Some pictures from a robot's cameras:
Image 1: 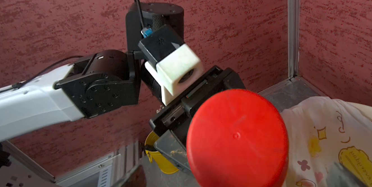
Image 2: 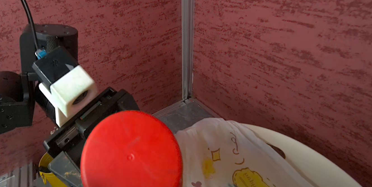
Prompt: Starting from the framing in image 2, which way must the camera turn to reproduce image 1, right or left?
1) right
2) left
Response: 2

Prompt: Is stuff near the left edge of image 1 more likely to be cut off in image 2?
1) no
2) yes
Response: 2

